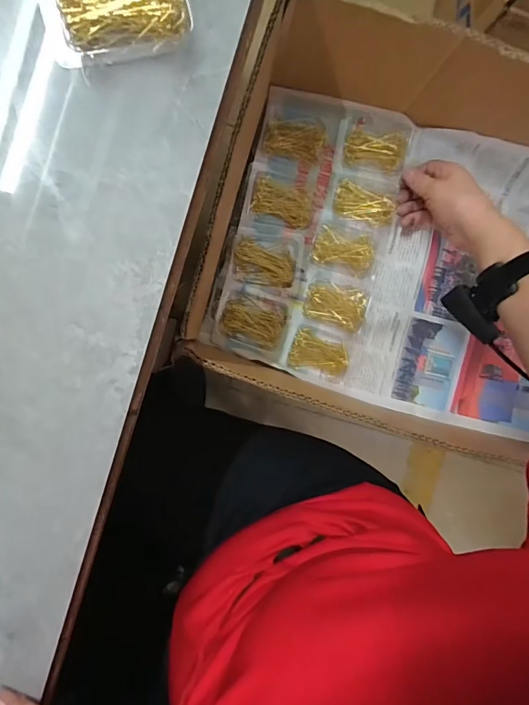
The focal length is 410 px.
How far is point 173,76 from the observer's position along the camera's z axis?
0.882 ft

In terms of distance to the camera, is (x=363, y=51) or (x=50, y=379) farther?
(x=363, y=51)

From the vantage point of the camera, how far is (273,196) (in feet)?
1.635

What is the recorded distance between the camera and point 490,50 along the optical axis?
0.367 meters

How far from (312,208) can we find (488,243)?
20.2 centimetres

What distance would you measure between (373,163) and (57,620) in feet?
1.811

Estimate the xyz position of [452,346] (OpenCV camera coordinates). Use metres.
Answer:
(0.240, -0.008, 0.529)

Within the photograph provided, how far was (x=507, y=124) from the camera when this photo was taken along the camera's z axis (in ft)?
1.474

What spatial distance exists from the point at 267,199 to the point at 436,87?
21.0 centimetres

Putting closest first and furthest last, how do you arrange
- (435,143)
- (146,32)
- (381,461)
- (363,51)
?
(146,32) < (363,51) < (435,143) < (381,461)

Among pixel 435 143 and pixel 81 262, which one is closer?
pixel 81 262

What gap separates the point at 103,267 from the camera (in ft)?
0.889

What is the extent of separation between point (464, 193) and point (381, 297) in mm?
147

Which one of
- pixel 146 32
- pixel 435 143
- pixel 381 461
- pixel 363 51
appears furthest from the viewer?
pixel 381 461

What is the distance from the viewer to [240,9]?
0.891 ft

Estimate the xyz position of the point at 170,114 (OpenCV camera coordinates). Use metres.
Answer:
(-0.061, -0.156, 0.271)

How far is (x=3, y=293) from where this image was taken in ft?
0.878

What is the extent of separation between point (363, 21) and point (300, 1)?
0.058 metres

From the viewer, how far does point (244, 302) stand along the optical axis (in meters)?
0.513

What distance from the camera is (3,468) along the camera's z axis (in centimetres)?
27.1

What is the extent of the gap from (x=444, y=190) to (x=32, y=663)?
1.788 ft

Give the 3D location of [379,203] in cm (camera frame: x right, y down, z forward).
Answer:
(13.9, -17.9, 49.9)
